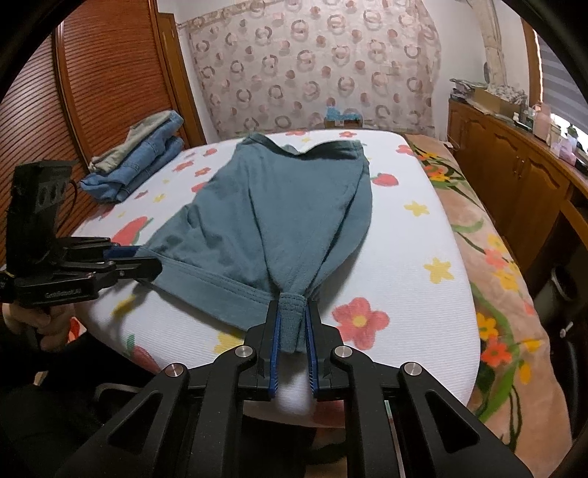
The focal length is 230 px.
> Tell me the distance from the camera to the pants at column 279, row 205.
207 millimeters
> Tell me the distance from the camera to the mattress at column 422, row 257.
163 millimeters
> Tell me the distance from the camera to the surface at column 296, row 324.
118 millimeters
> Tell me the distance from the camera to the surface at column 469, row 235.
494 millimeters
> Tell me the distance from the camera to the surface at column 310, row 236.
171 millimeters
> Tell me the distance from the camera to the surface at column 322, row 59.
1356 millimeters
